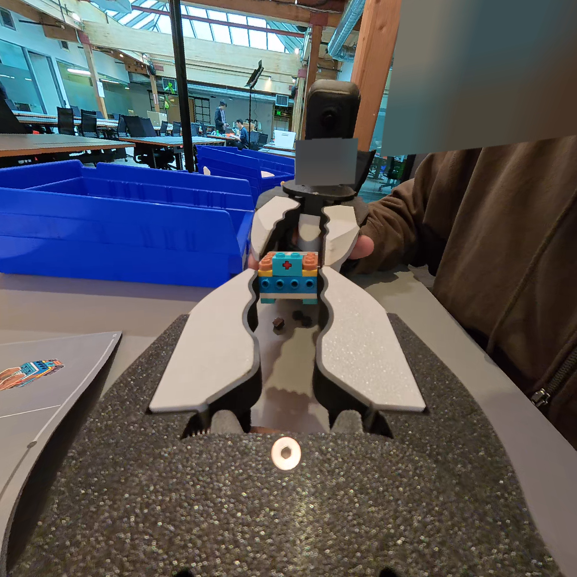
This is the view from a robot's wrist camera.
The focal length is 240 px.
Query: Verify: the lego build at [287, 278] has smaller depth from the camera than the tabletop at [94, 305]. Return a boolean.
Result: true
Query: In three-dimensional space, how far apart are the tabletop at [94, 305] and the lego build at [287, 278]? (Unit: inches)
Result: 9.6 in
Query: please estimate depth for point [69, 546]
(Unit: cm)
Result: 3.9 cm
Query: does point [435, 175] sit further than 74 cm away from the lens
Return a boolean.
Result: false
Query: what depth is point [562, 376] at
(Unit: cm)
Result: 19.7 cm
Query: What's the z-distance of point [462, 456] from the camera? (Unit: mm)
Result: 53 mm
